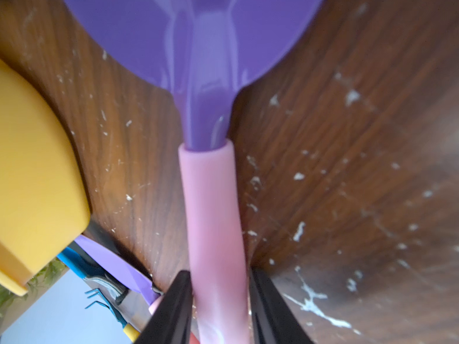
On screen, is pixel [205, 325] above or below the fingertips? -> Below.
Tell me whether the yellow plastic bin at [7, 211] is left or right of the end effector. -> Left.
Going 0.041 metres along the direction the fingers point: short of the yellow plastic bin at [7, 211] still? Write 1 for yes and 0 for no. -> 0
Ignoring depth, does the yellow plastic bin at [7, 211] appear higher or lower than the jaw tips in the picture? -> Higher.
